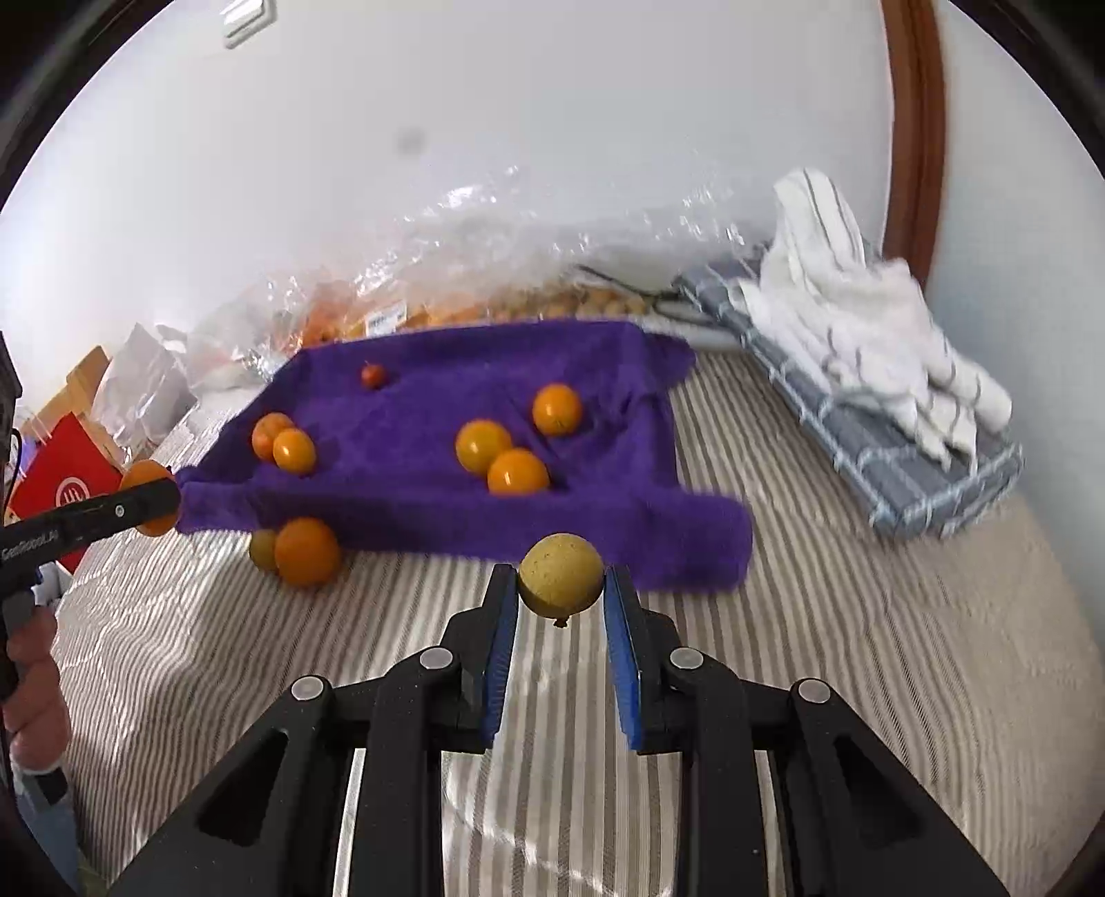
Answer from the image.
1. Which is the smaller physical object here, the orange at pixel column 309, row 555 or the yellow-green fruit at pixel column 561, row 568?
the yellow-green fruit
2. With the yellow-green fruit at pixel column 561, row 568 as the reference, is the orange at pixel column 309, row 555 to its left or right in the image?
left
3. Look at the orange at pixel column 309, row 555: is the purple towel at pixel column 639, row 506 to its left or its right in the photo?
right
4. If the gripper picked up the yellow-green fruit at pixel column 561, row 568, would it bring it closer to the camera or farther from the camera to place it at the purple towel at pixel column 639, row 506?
farther
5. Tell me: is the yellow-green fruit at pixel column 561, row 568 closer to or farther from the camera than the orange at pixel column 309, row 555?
closer
